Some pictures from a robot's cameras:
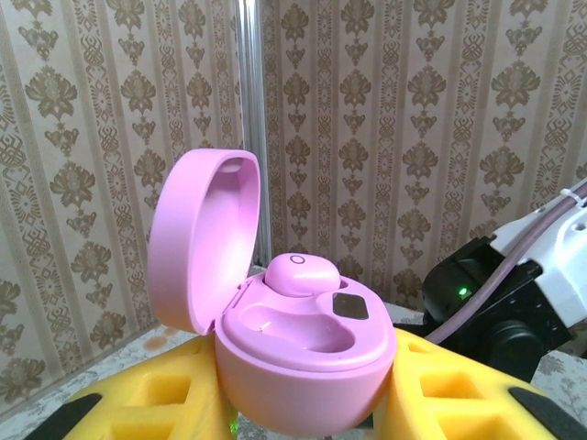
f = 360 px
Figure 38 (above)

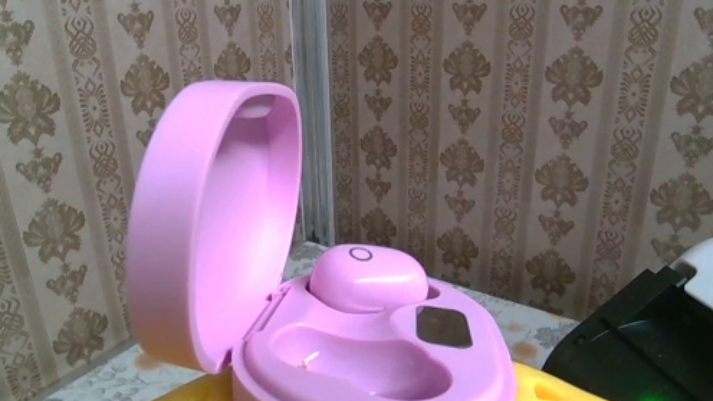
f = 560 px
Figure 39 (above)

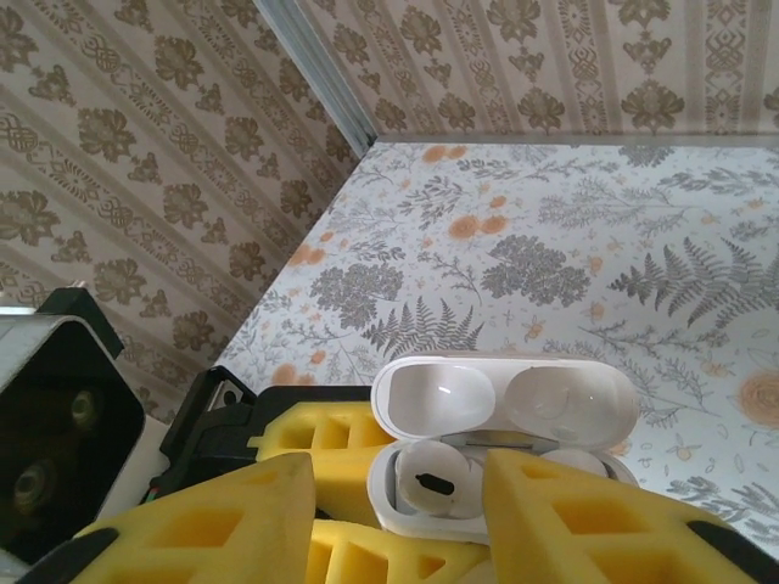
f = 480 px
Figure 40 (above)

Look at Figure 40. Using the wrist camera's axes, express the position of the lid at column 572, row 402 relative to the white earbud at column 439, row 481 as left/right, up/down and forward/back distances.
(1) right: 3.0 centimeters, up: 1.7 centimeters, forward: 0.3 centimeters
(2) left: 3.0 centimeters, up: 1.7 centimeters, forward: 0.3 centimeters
(1) right: 3.0 centimeters, up: 1.7 centimeters, forward: 0.3 centimeters
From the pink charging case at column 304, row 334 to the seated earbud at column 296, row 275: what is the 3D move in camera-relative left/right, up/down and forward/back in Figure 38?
Left: 0.2 centimeters, up: 1.1 centimeters, forward: 1.3 centimeters
